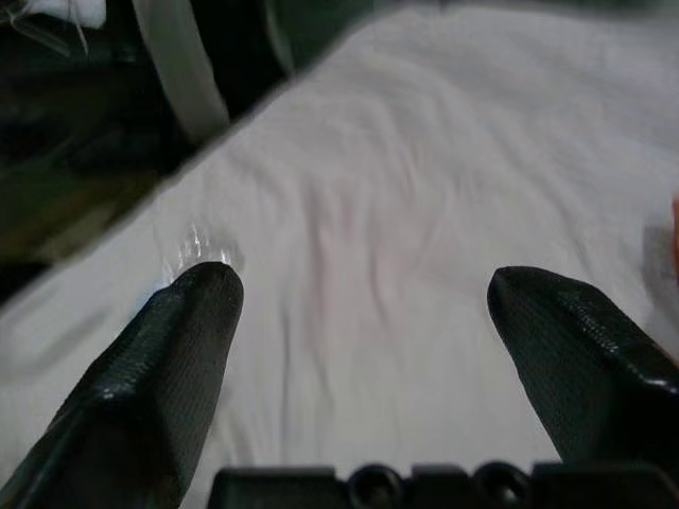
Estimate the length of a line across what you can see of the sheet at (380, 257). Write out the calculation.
Actual span ≈ 53.1 cm
Endpoints: (82, 257), (669, 257)
Apparent span = 669 - 82 = 587 px
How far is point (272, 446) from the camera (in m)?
0.28
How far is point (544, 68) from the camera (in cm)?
56.0
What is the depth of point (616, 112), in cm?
46.7
